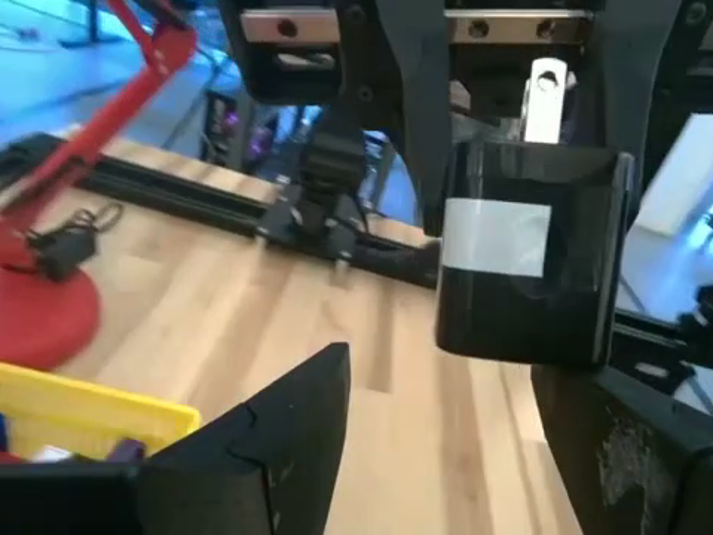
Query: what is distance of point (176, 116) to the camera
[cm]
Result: about 348.6 centimeters
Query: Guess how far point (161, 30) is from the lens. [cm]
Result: about 43.1 centimeters
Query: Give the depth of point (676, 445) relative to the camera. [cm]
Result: about 5.6 centimeters
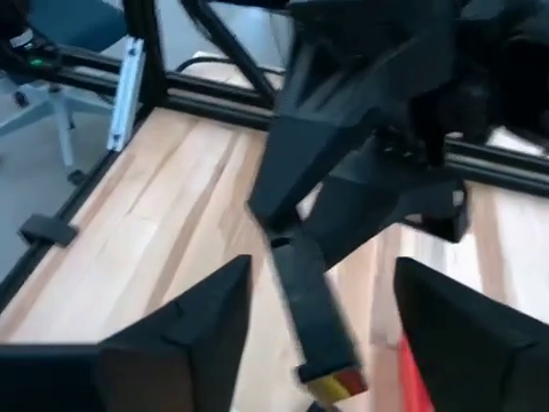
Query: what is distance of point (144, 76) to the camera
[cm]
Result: about 54.4 centimeters
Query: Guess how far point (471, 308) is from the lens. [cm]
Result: about 7.1 centimeters
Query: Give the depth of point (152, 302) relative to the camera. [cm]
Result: about 38.9 centimeters
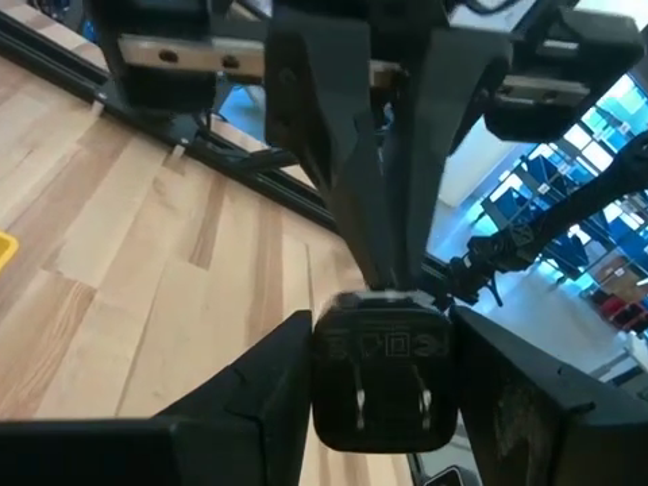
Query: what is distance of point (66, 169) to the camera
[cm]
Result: about 45.6 centimeters
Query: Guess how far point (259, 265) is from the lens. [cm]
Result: about 52.9 centimeters
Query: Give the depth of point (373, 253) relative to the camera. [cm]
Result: about 12.3 centimeters
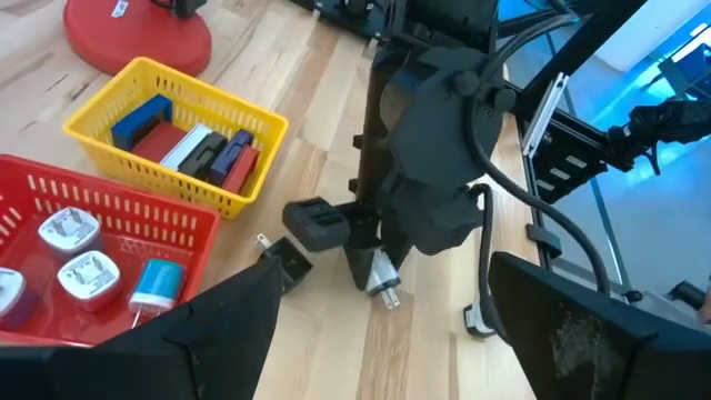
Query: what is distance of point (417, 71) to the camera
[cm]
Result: about 20.1 centimeters
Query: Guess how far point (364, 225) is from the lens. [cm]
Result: about 30.2 centimeters
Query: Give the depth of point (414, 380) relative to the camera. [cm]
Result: about 32.8 centimeters
